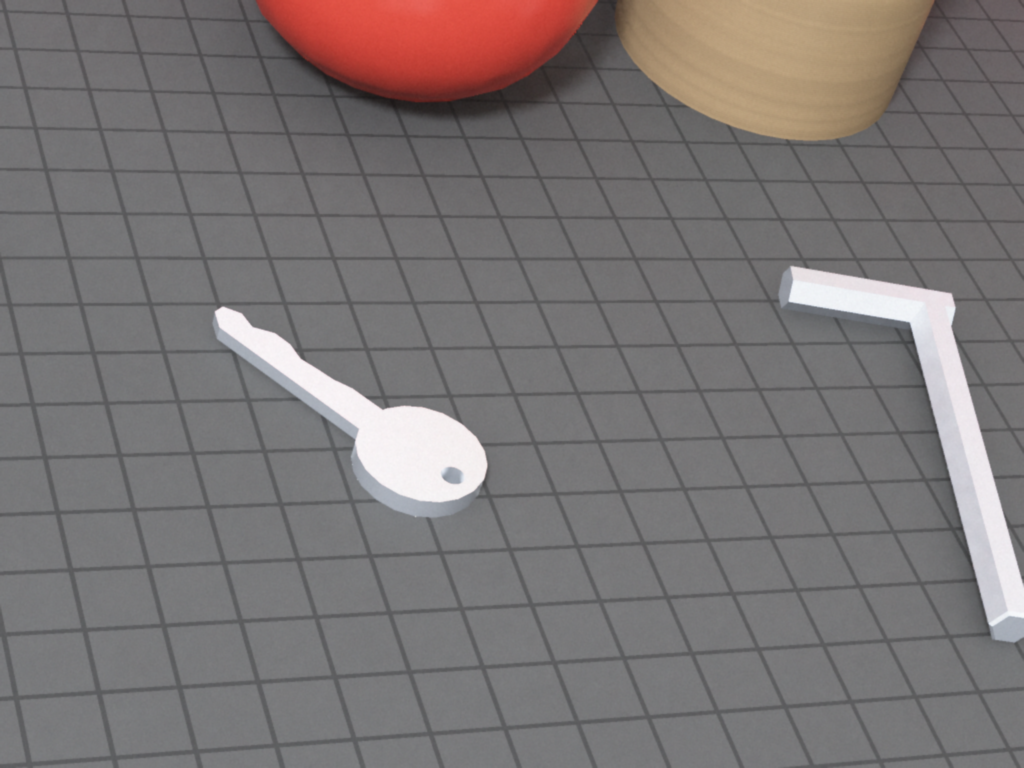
am i right that the surface at (x=566, y=438) is further from camera than the surface at (x=704, y=3) Answer: No
How far is the hex key at (x=948, y=415) from me, looking through this camera in cm? Digits only. Answer: 43.3
Determine whether the surface at (x=727, y=361) is located at a distance greater than 100 cm from the camera. Answer: No
